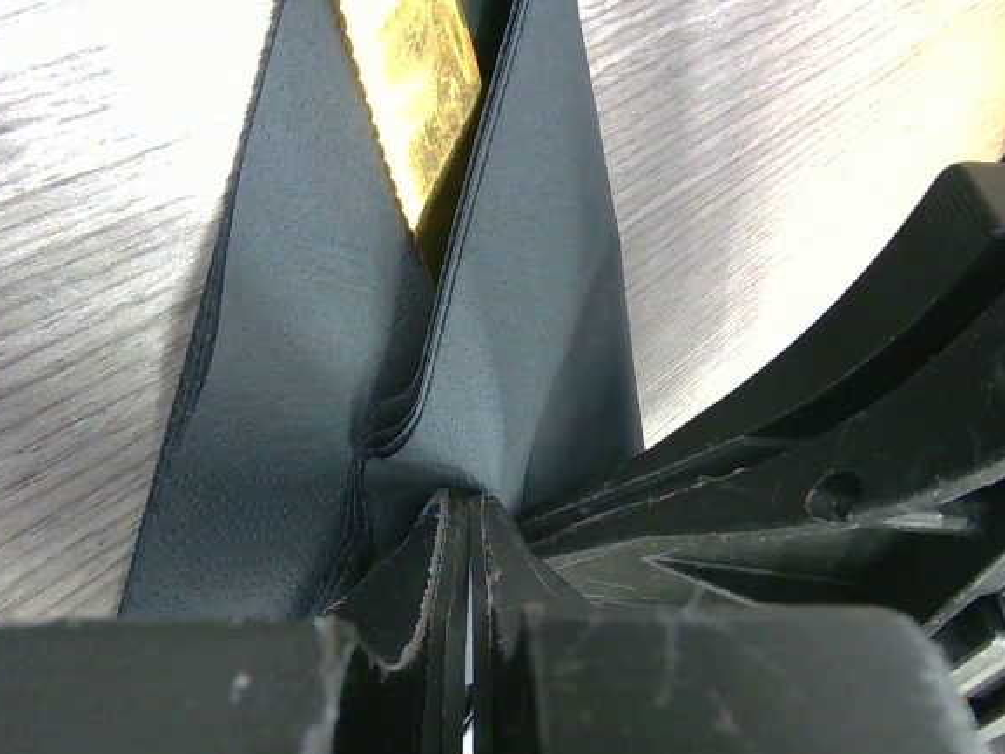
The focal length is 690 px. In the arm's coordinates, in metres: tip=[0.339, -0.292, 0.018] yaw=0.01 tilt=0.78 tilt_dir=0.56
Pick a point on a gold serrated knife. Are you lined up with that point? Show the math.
Gold serrated knife: pixel (411, 44)
Where the gripper would land if it went straight down: (456, 499)
Offset right in the picture ≈ -0.010 m
Offset up in the picture ≈ 0.088 m
Picture right, in the arm's axes = (cos(yaw), sin(yaw)) = (cos(0.01), sin(0.01)) = (1.000, 0.010)
Picture up, in the arm's axes = (-sin(yaw), cos(yaw)) = (-0.010, 1.000)
Move = offset right × picture right + offset up × picture up = -0.010 × (1.000, 0.010) + 0.088 × (-0.010, 1.000) = (-0.011, 0.088) m
Target = tip + move = (0.339, -0.292) + (-0.011, 0.088) = (0.328, -0.204) m
Distance to move = √((-0.011)² + 0.088²) = 0.089 m
Lined up (within 0.02 m)? 0.089 ≥ 0.02, so no
